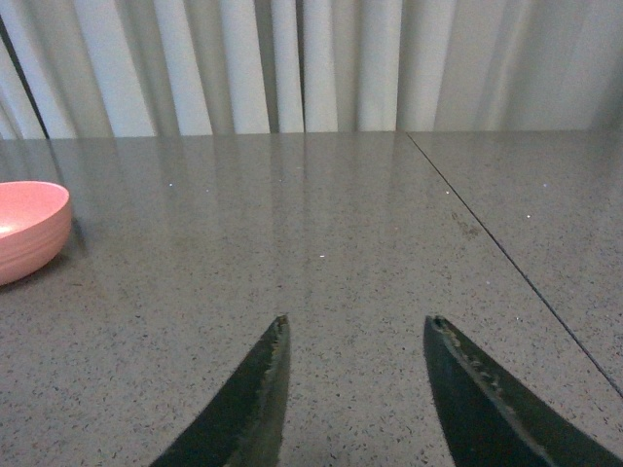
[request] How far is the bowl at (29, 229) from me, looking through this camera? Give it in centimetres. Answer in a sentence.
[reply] The bowl at (29, 229) has a depth from the camera of 29.6 centimetres.
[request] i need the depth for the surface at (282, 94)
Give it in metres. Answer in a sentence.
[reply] The surface at (282, 94) is at a depth of 0.690 metres.
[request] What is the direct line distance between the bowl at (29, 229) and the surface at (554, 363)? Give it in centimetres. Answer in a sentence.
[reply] Measured in 3D, the distance from the bowl at (29, 229) to the surface at (554, 363) is 38.5 centimetres.
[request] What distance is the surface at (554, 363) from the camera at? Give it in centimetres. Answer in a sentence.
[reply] The surface at (554, 363) has a depth from the camera of 24.4 centimetres.
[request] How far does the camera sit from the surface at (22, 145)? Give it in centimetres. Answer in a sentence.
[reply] Measured from the camera, the surface at (22, 145) is 68.8 centimetres away.
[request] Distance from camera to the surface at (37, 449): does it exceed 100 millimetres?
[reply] yes
